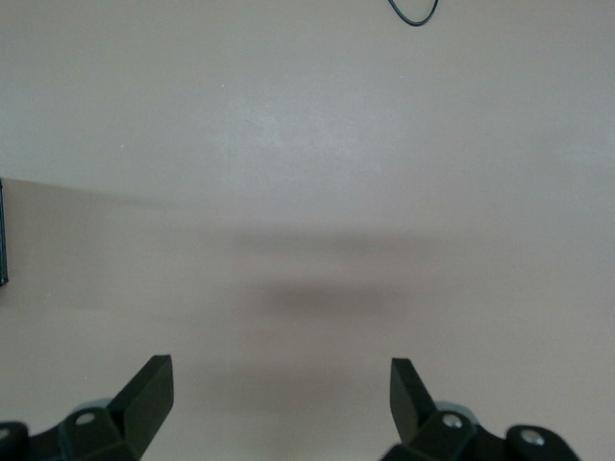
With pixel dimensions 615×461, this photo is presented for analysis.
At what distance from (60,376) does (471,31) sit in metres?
0.780

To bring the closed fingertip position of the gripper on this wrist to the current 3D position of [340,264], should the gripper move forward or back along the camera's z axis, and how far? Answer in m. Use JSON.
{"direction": "forward", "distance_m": 0.376}

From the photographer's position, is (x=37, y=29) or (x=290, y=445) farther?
(x=290, y=445)

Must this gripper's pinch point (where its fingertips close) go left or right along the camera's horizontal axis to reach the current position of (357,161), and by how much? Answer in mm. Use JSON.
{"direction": "right", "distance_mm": 78}

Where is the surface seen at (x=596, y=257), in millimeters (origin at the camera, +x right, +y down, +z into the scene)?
(419, 38, 539)

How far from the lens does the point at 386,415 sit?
57.5 centimetres

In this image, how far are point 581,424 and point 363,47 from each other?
25.94 inches

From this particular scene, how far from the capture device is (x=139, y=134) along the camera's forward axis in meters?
0.513

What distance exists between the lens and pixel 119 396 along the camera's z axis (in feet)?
0.389

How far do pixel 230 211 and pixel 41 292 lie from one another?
0.309 meters

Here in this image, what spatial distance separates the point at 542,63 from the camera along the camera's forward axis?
0.500 m

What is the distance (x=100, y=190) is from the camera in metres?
0.525

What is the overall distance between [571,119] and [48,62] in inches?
28.39

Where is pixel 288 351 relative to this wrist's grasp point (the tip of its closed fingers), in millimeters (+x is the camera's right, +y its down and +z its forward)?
(-21, 121, 396)

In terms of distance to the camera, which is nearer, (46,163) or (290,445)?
(46,163)

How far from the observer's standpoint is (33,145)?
0.516m

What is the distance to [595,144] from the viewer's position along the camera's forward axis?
1.691ft

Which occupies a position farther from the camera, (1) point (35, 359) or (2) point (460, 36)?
(1) point (35, 359)

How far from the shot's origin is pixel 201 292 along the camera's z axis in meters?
0.546

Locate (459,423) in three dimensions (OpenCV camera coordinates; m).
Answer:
(0.042, 0.053, 0.102)

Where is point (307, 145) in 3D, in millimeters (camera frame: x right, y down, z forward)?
(-4, -120, 515)

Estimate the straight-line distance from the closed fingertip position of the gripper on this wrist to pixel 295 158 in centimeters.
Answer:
38.9

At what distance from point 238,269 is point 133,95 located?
0.921 ft

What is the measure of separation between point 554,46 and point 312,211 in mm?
396

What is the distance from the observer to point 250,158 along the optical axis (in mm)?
517
